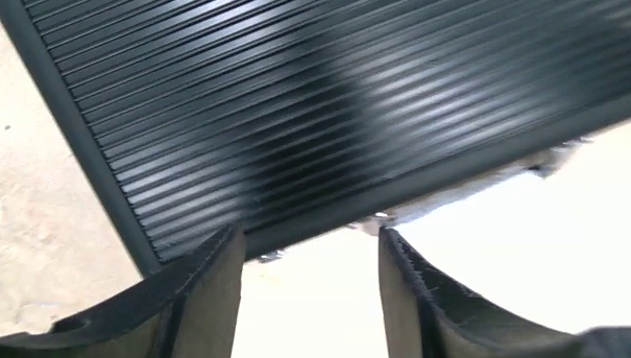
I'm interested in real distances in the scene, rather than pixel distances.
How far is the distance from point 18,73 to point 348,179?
0.18 meters

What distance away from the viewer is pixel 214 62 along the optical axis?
165mm

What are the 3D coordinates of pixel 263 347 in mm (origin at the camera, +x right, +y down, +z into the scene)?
(-31, 100, 274)

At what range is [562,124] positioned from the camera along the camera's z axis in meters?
0.17

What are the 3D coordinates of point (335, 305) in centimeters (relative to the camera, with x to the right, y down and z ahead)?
(1.2, 7.4, 26.6)

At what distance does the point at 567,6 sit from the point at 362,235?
0.492 feet

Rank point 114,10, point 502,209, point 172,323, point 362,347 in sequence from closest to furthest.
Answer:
point 172,323 → point 114,10 → point 502,209 → point 362,347

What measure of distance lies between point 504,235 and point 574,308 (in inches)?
2.74

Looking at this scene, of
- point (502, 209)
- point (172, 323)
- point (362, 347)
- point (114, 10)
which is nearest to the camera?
point (172, 323)

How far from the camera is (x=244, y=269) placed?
0.850 ft

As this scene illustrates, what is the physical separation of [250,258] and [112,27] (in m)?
0.10

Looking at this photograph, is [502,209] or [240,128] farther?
[502,209]

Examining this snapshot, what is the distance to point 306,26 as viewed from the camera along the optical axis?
0.526ft

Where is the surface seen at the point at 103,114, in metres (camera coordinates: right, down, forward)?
(-0.079, -0.024, 0.169)

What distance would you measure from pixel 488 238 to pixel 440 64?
0.426 ft

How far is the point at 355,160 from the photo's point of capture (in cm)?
17.3

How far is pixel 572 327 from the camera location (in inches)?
10.70

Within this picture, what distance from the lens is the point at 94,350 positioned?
0.05 meters

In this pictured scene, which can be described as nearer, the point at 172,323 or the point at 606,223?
the point at 172,323

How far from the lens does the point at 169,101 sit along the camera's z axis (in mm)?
168

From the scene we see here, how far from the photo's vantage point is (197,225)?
0.591ft

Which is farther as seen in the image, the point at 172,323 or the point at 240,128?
the point at 240,128

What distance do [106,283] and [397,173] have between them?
18.4cm
